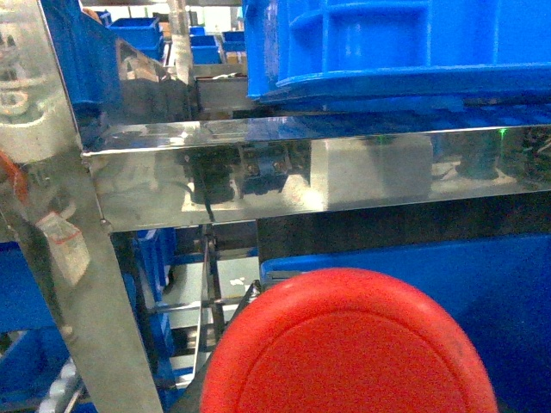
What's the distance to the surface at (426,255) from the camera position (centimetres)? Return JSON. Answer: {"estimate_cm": 52.5}
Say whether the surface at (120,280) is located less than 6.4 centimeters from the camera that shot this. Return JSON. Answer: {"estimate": false}
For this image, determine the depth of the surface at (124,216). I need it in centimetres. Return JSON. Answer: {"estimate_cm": 14.4}
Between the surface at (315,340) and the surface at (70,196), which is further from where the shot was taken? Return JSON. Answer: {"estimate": "surface at (70,196)"}
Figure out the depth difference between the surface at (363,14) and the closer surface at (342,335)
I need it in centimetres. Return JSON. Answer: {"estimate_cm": 5.4}
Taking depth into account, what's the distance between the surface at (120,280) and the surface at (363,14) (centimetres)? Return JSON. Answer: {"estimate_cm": 14.7}
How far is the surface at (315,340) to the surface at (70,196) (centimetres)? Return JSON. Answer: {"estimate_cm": 11.6}
